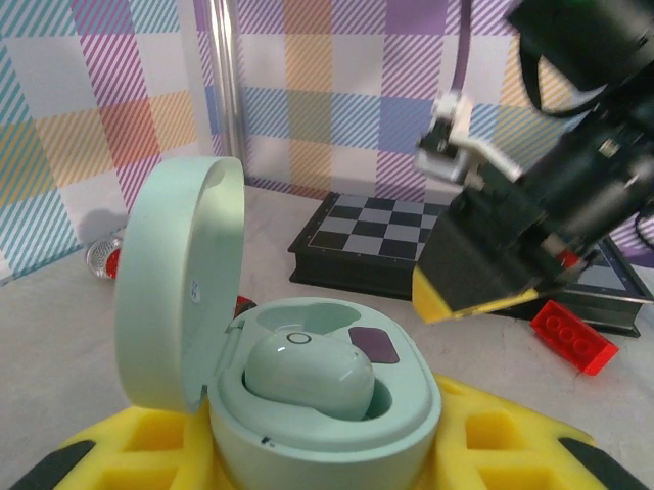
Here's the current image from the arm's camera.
**depth from camera for the point at column 319, row 34
I need it in metres. Tell me briefly.**
Close to 0.639 m.

**In this image, is the point at column 625, row 211 over 0.1 m away from the camera? Answer yes or no.**
yes

**Please report the distance between the lens and the mint-green charging case at column 327, row 409. I need it in metres. Tell me briefly.**
0.057 m or so.

